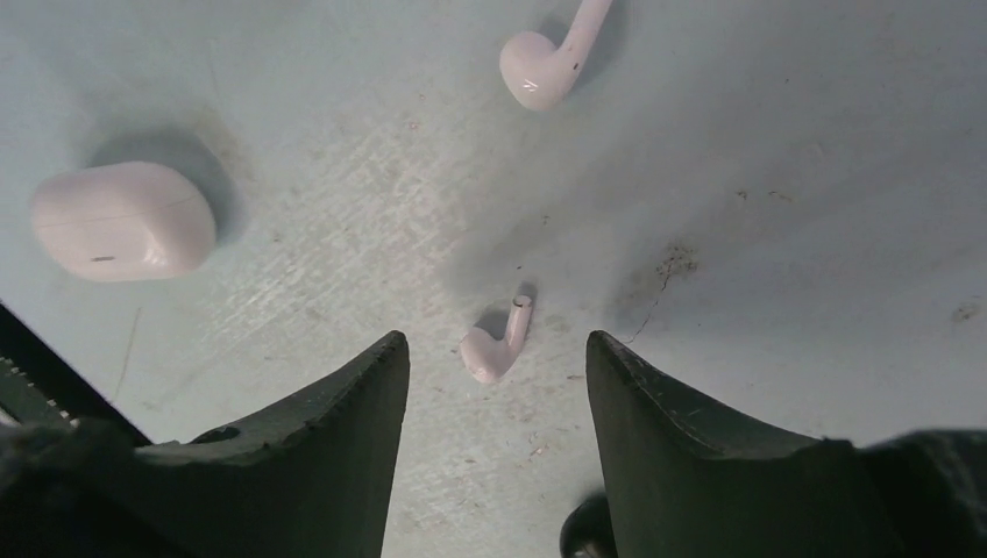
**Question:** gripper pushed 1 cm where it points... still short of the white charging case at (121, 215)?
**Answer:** yes

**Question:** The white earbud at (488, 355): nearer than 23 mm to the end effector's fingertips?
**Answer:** yes

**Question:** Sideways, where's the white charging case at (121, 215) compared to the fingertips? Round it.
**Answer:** 12 cm to the left

